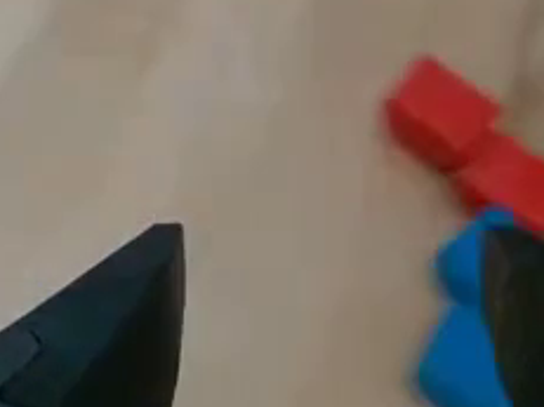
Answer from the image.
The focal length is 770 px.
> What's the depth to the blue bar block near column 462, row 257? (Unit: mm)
Roughly 261 mm.
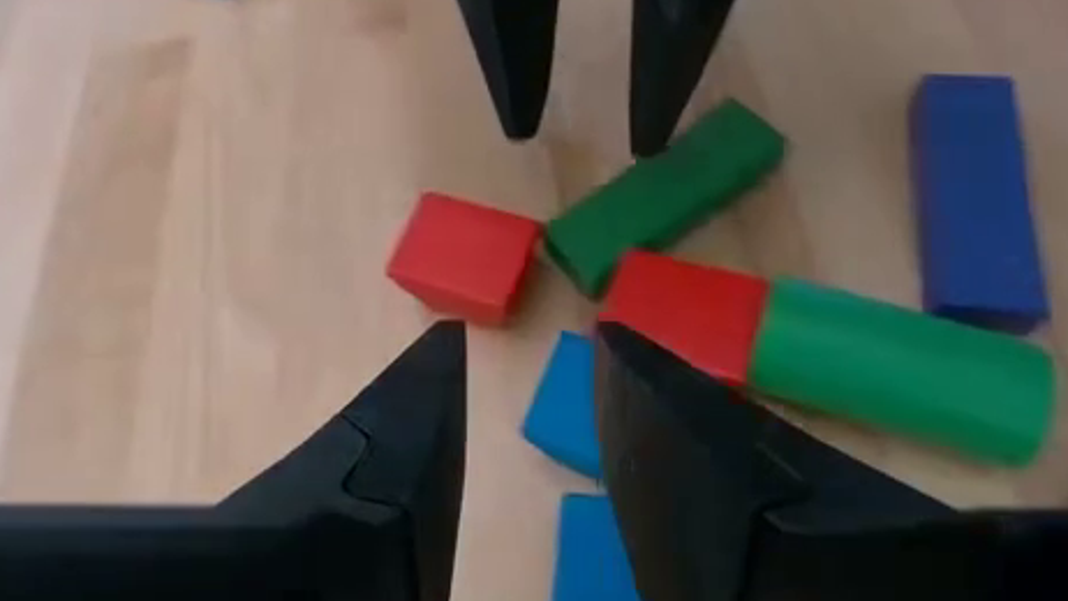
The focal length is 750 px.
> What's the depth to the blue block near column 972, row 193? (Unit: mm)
Roughly 199 mm.
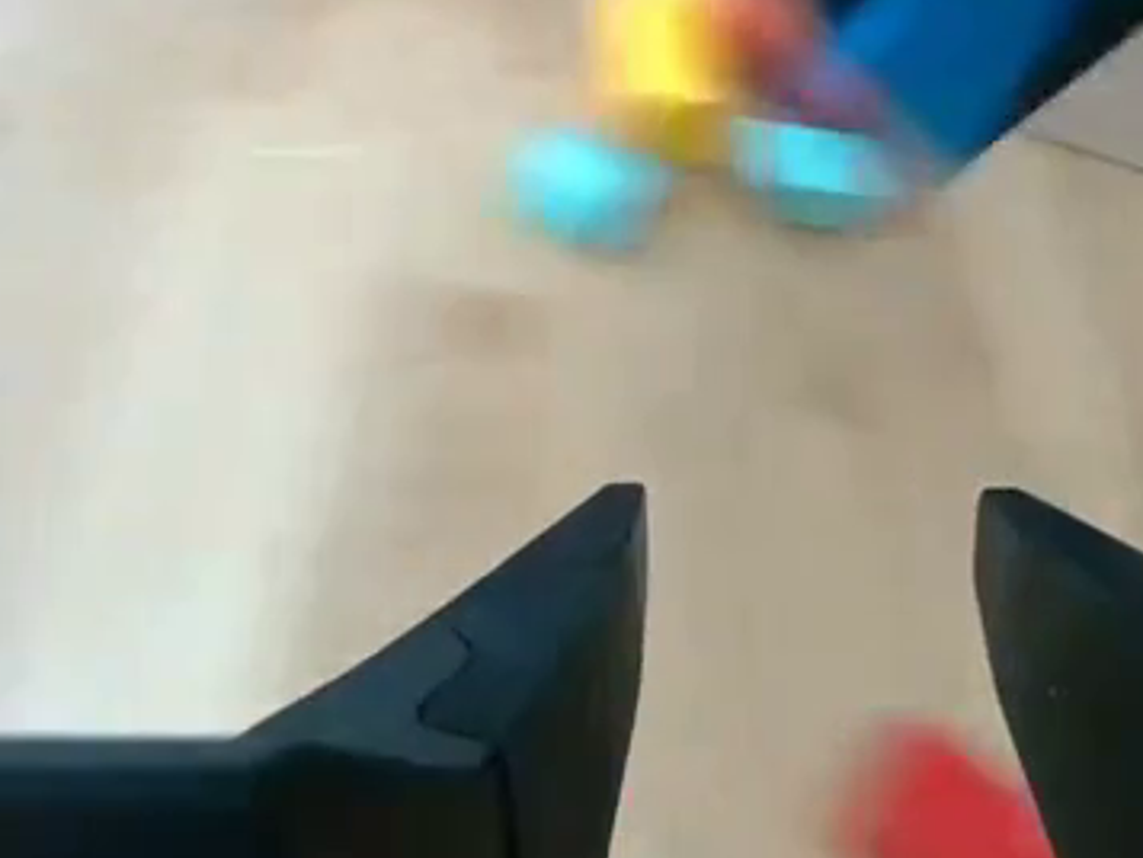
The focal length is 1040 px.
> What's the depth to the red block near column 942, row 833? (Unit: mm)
Roughly 213 mm.
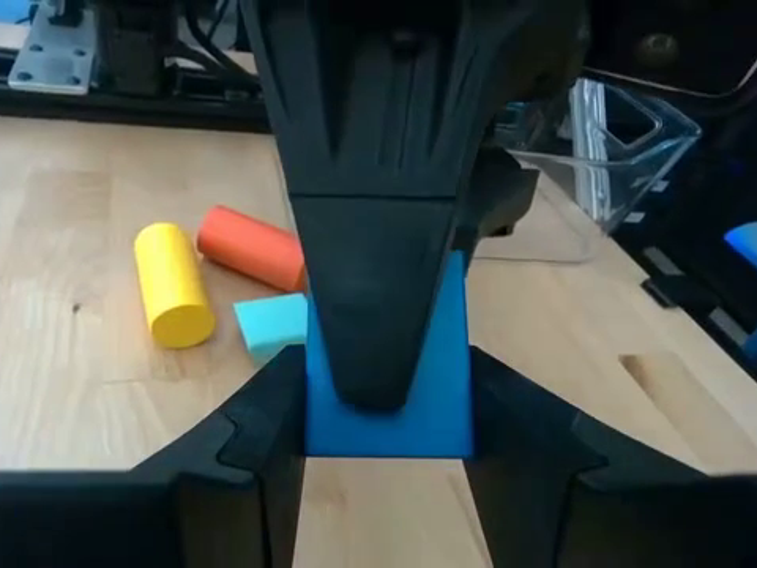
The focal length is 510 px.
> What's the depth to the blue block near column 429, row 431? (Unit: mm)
Roughly 86 mm.
